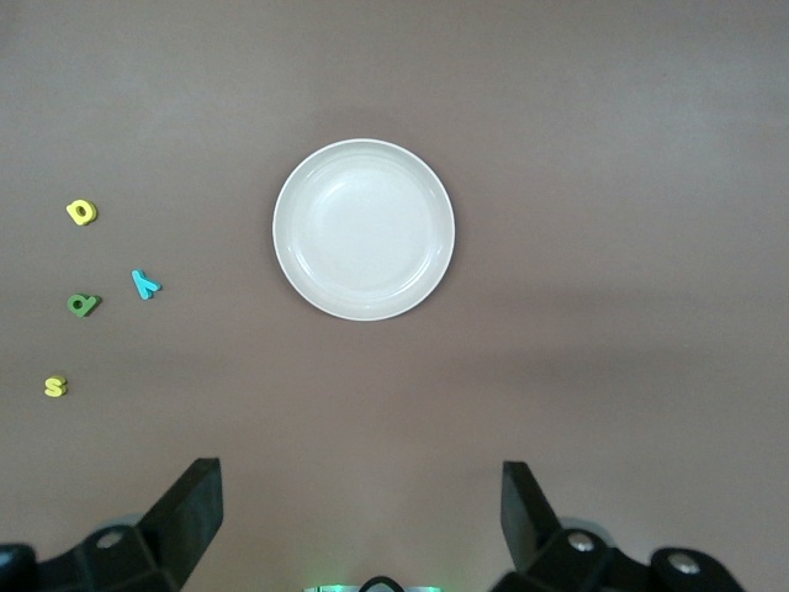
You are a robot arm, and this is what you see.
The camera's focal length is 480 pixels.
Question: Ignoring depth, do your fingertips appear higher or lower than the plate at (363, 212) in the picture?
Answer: lower

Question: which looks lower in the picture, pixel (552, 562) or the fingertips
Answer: pixel (552, 562)

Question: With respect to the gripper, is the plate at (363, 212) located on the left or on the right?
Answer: left

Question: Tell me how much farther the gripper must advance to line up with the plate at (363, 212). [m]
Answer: 0.388 m

